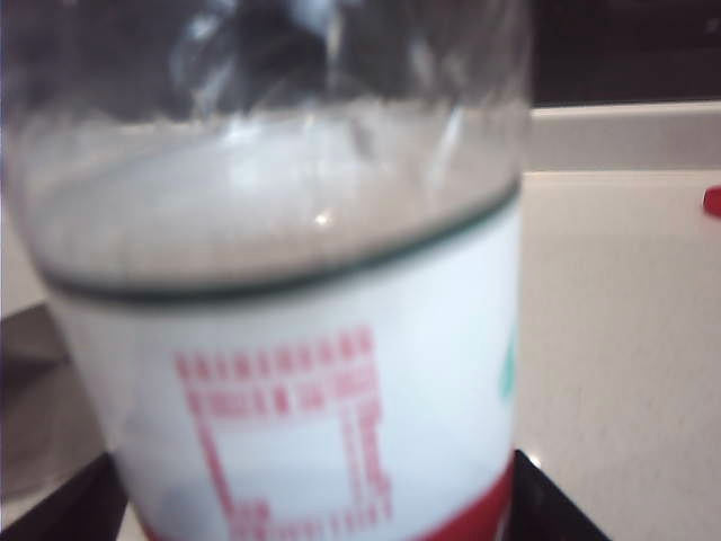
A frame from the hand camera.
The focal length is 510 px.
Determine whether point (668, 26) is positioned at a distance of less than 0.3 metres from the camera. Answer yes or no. No.
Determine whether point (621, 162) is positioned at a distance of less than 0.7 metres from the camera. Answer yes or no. Yes.
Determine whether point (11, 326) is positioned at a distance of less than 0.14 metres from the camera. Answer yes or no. No.
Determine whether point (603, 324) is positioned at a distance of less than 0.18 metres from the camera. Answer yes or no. No.
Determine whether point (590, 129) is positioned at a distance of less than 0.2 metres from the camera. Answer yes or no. No.
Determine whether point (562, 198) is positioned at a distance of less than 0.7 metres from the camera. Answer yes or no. Yes.
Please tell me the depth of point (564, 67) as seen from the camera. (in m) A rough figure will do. 0.41
